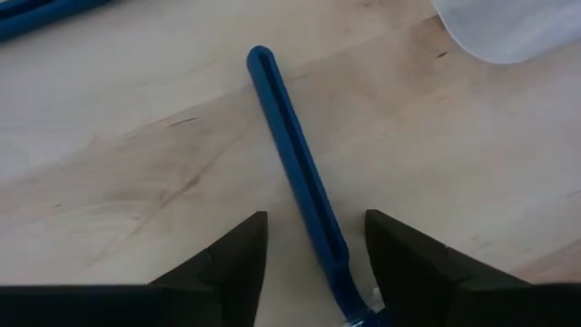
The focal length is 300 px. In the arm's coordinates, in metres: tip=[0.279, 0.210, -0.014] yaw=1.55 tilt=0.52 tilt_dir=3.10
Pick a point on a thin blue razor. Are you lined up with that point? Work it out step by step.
Thin blue razor: at (290, 149)
Going straight down, the gripper lands at: (319, 217)
Error right in the picture ≈ -0.011 m
Error up in the picture ≈ 0.025 m
Picture right, in the arm's axes = (cos(yaw), sin(yaw)) = (cos(1.55), sin(1.55)) = (0.021, 1.000)
Picture up, in the arm's axes = (-sin(yaw), cos(yaw)) = (-1.000, 0.021)
Move = error right × picture right + error up × picture up = -0.011 × (0.021, 1.000) + 0.025 × (-1.000, 0.021) = (-0.025, -0.010) m
Goal = tip + move = (0.279, 0.210) + (-0.025, -0.010) = (0.254, 0.200) m
Distance to move = √((-0.025)² + (-0.010)²) = 0.027 m
Lined up (within 0.02 m)? 0.027 ≥ 0.02, so no
